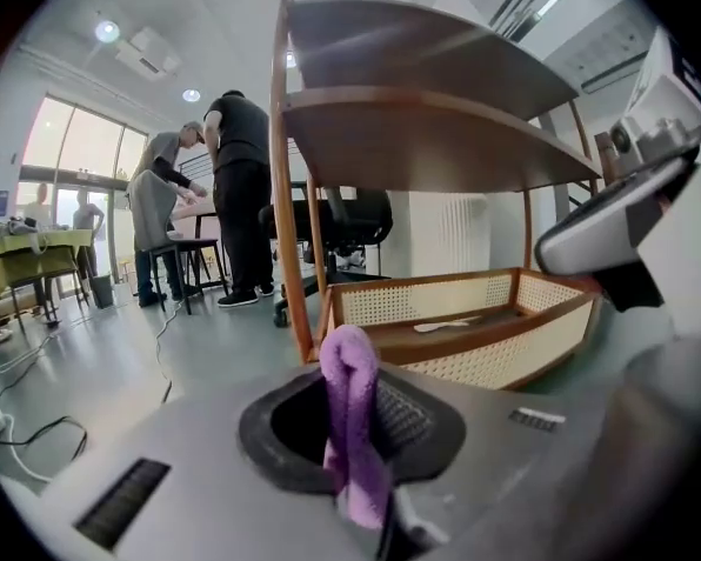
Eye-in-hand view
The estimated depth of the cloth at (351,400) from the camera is 8.0 centimetres.
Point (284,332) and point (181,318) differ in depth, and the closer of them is point (284,332).
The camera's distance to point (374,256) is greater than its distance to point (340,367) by 99.9 centimetres.
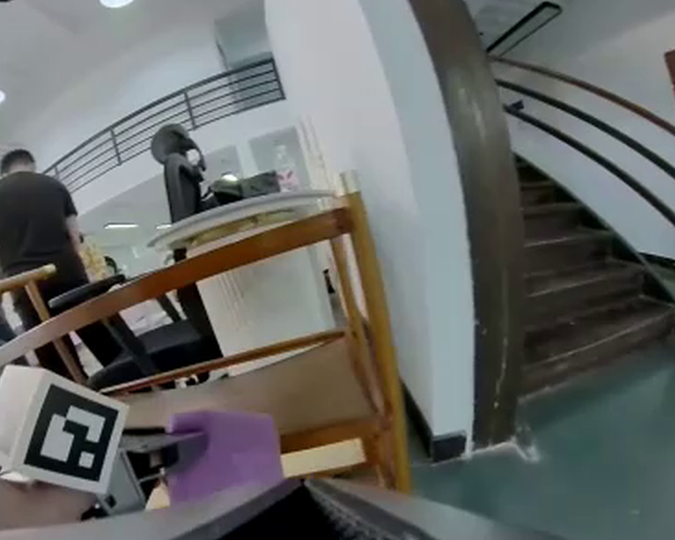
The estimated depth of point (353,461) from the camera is 59.4 centimetres.
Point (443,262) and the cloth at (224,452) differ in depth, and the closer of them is the cloth at (224,452).
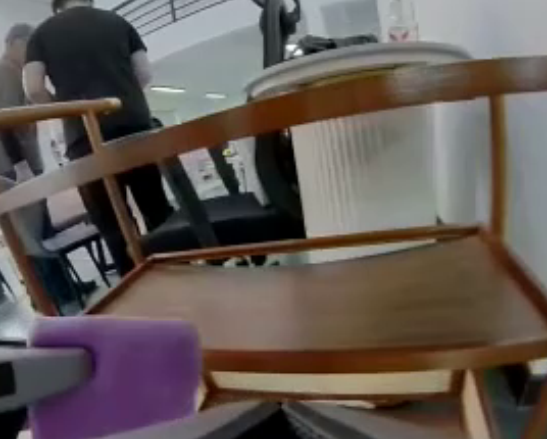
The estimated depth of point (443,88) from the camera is 17.4 centimetres.
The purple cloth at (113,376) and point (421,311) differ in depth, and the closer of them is the purple cloth at (113,376).
